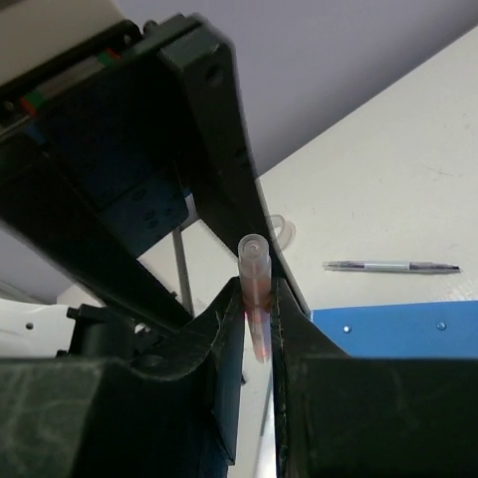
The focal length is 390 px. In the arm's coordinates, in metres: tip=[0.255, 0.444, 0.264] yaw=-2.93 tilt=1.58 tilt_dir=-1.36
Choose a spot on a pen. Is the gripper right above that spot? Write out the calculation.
Pen: pixel (255, 263)
Where the gripper would land: (422, 433)
Error right in the picture ~ 0.013 m (measured in the arm's xy plane; from this camera angle, the point appears left of the landing spot)
Error up in the picture ~ -0.008 m (measured in the arm's xy plane; from this camera angle, the point appears above the landing spot)
Picture right, in the arm's axes = (cos(yaw), sin(yaw)) = (cos(-2.93), sin(-2.93)) = (-0.978, -0.210)
Picture up, in the arm's axes = (-sin(yaw), cos(yaw)) = (0.210, -0.978)
Move = error right * picture right + error up * picture up = 0.013 * (-0.978, -0.210) + (-0.008) * (0.210, -0.978) = (-0.014, 0.005) m
Target = tip + move = (0.255, 0.444) + (-0.014, 0.005) = (0.241, 0.449) m
Distance to move = sqrt((-0.014)**2 + 0.005**2) = 0.015 m
Lined up (within 0.02 m)? 0.015 < 0.02, so yes
